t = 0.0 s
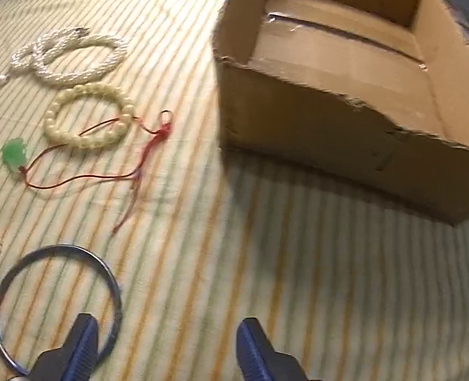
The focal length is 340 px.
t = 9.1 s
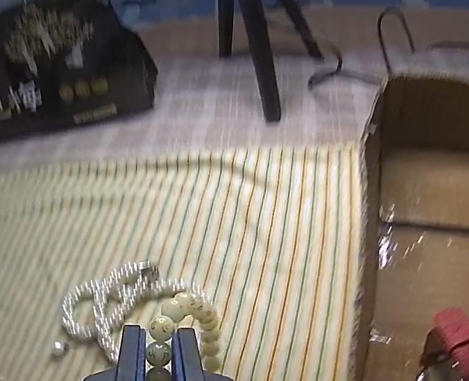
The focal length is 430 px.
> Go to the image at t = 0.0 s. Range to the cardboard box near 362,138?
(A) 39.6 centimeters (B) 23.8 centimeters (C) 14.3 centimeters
(C)
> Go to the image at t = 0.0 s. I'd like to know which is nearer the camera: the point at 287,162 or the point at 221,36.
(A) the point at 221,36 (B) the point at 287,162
(A)
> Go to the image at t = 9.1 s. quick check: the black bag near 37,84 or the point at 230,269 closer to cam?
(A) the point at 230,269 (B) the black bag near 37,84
(A)
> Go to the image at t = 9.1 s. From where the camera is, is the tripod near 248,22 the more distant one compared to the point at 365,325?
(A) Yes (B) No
(A)
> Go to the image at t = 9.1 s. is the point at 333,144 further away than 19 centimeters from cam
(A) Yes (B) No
(A)
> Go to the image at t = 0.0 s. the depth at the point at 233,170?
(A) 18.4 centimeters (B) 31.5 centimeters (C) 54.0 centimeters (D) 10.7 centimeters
(A)
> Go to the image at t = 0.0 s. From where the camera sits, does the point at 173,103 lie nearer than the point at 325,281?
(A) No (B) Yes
(A)
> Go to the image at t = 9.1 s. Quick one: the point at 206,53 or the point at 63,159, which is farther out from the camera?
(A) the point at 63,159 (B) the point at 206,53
(B)
